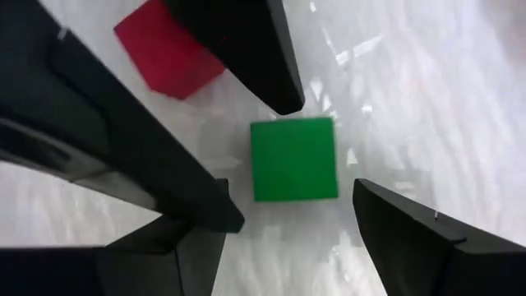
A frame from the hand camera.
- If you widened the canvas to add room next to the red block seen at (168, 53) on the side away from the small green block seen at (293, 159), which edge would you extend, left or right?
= left
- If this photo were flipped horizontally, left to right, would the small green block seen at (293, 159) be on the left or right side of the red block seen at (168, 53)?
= left
